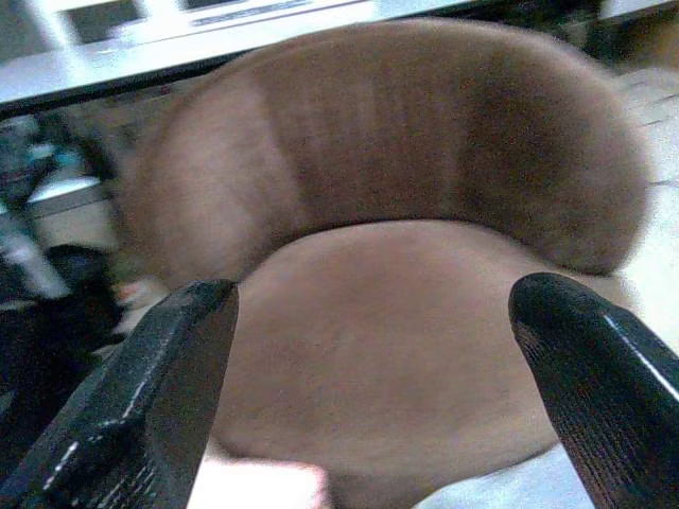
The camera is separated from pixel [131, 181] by 72 centimetres.
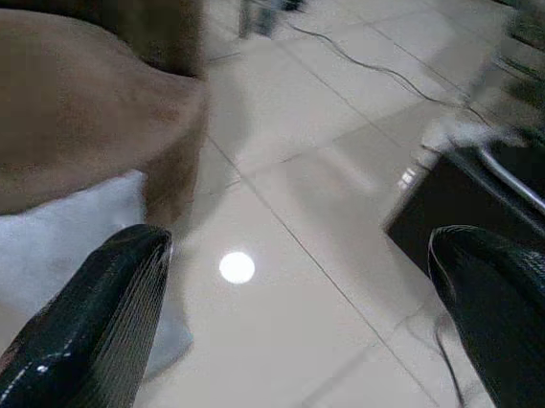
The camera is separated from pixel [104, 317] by 6 centimetres.
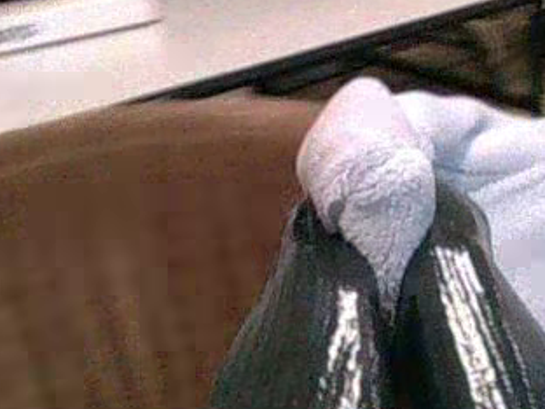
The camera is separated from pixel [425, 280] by 7 centimetres.
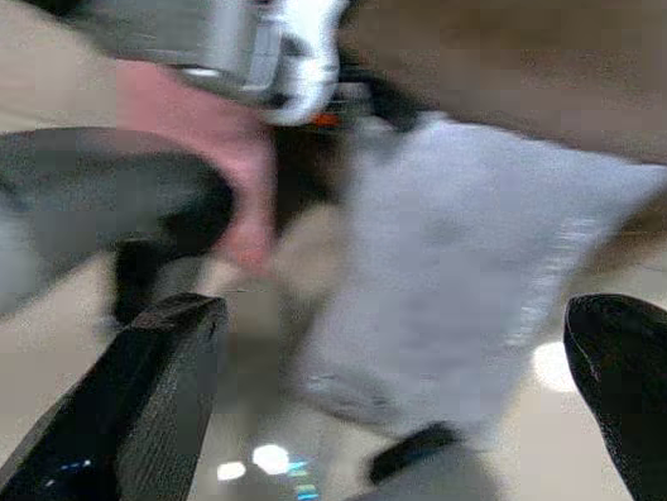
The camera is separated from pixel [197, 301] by 9 centimetres.
